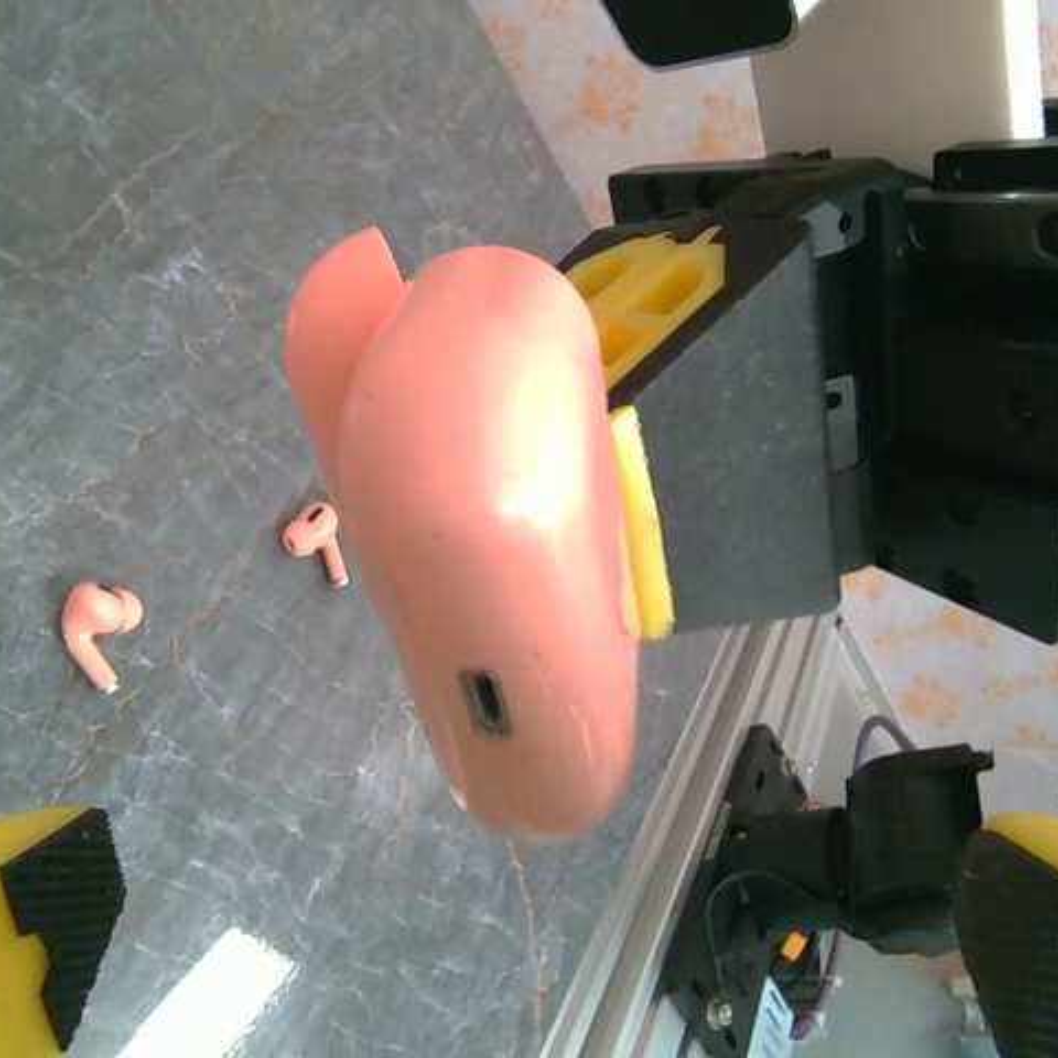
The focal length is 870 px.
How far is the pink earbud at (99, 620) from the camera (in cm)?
24.9
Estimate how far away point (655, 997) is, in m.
0.41
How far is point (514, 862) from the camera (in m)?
0.37
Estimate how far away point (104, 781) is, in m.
0.25
